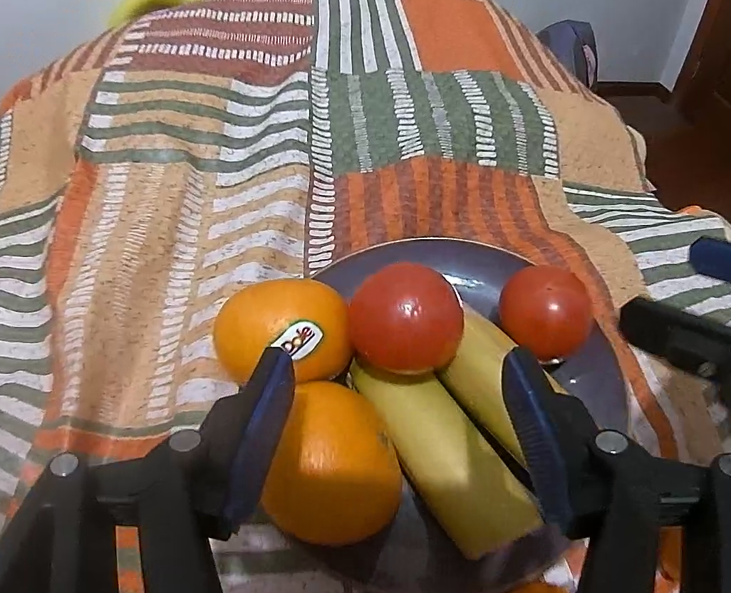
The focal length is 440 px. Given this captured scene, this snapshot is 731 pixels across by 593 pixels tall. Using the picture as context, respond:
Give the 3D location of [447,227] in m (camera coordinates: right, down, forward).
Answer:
(0.057, -0.048, 0.300)

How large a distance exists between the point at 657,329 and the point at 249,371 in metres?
0.15

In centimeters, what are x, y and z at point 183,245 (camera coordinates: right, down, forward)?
(-12.1, -3.1, 27.2)

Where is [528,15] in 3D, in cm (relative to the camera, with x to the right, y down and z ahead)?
(54.1, -94.0, 117.9)

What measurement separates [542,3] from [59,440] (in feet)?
5.31

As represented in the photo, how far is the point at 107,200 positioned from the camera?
26.5 cm

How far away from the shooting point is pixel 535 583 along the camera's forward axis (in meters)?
0.15

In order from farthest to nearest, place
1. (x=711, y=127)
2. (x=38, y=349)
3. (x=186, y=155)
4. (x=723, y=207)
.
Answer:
1. (x=711, y=127)
2. (x=723, y=207)
3. (x=186, y=155)
4. (x=38, y=349)

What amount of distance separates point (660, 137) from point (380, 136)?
1.77 m

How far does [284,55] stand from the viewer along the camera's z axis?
371 millimetres

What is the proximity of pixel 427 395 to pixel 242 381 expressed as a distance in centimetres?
7.9

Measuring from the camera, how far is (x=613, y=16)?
1236 mm

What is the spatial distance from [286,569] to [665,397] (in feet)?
0.70

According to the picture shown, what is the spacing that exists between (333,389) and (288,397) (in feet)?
0.17

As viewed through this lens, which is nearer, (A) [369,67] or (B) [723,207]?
(A) [369,67]

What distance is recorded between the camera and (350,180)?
1.002 feet

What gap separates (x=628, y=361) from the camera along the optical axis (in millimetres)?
218

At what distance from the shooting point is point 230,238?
0.27 m

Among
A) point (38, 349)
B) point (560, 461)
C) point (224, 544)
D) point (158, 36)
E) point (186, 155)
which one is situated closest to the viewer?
point (560, 461)

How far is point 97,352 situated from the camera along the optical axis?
0.679 ft

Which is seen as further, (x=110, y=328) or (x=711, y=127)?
(x=711, y=127)

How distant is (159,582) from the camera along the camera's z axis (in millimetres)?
49

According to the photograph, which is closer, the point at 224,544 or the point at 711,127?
the point at 224,544
